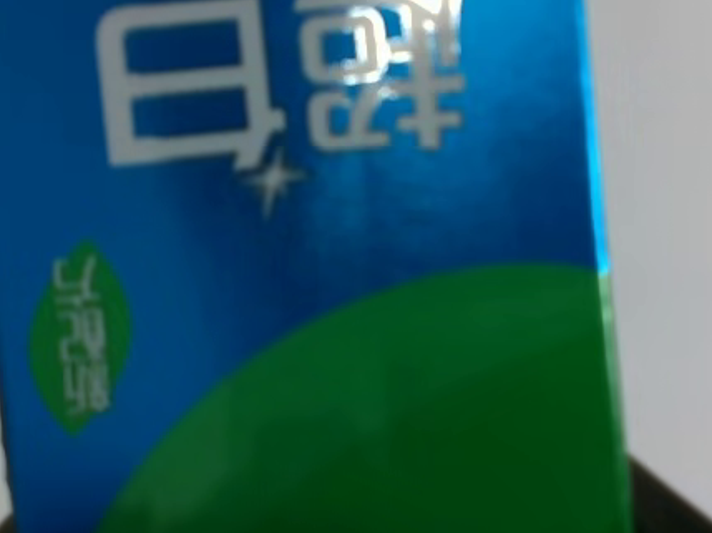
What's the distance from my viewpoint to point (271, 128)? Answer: 7.7cm.
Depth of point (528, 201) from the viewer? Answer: 7.9cm.
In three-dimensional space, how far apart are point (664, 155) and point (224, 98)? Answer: 34.4cm.
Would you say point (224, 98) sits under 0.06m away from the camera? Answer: No.
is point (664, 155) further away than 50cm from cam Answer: No.
